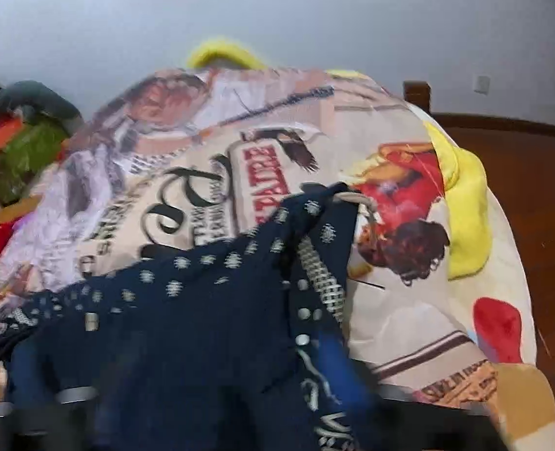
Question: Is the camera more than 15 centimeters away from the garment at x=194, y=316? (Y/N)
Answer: Y

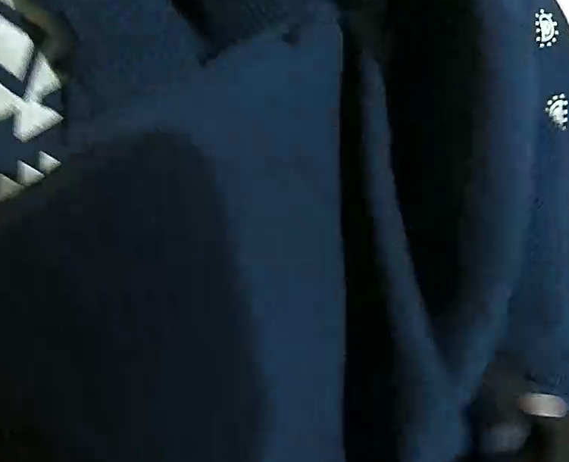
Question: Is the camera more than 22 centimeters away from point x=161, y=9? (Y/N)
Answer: N

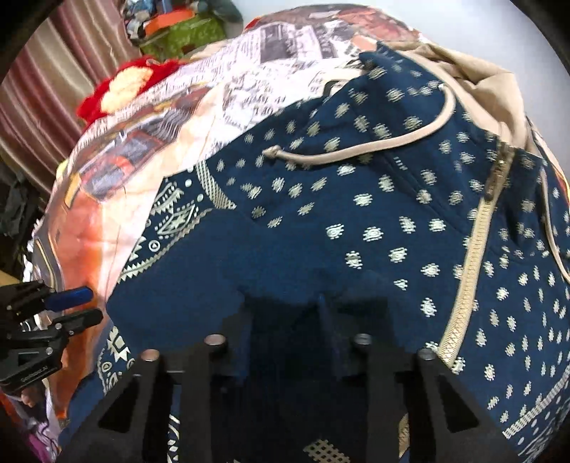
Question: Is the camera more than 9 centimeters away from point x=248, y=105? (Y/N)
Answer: Y

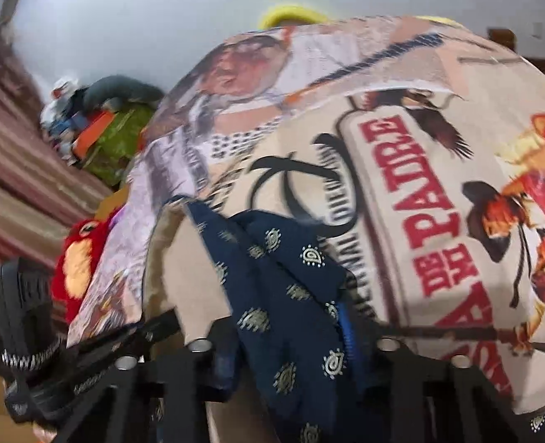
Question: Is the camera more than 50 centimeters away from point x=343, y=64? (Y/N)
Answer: N

